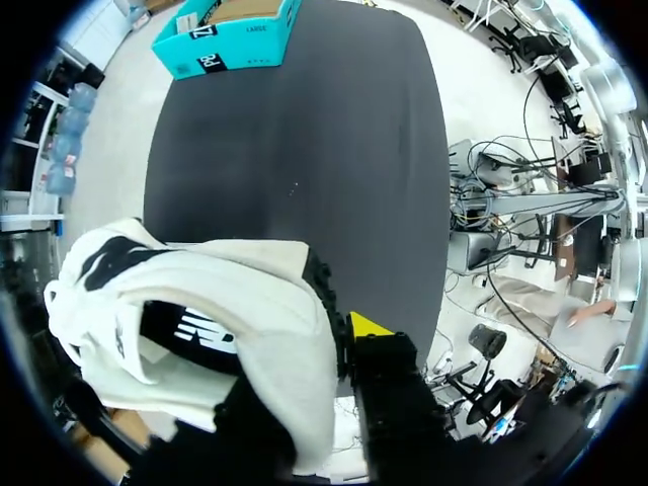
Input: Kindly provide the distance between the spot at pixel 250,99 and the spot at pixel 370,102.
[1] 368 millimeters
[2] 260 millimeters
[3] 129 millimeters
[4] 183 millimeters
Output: [2] 260 millimeters
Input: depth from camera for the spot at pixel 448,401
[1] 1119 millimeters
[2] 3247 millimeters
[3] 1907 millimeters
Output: [1] 1119 millimeters
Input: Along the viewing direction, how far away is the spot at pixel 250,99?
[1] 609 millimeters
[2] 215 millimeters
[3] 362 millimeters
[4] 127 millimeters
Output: [3] 362 millimeters
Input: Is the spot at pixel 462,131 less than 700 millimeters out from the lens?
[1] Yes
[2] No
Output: [2] No
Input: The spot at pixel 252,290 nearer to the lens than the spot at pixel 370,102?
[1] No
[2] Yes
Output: [2] Yes
